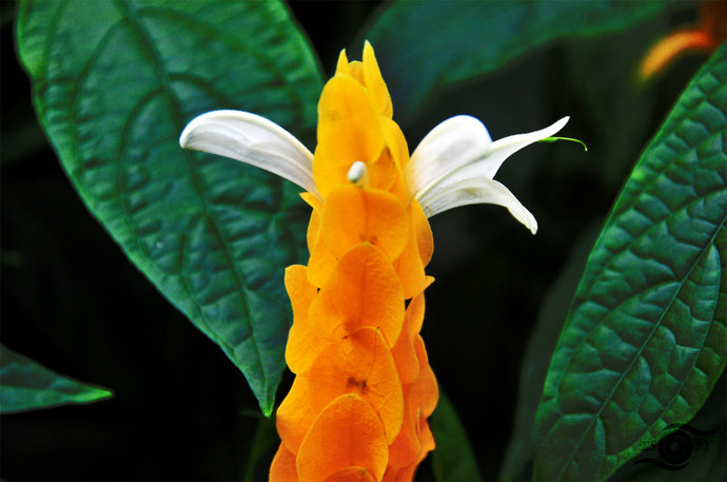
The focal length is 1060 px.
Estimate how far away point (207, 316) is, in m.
0.221
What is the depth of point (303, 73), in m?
0.251
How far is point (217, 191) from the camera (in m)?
0.238
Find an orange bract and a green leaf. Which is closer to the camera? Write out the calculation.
Orange bract: pixel (360, 377), depth ≈ 19.1 cm
Green leaf: pixel (645, 302), depth ≈ 23.4 cm
Comparison: 19.1 < 23.4
Closer: orange bract
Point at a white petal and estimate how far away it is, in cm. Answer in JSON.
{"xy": [492, 158], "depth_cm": 19.8}
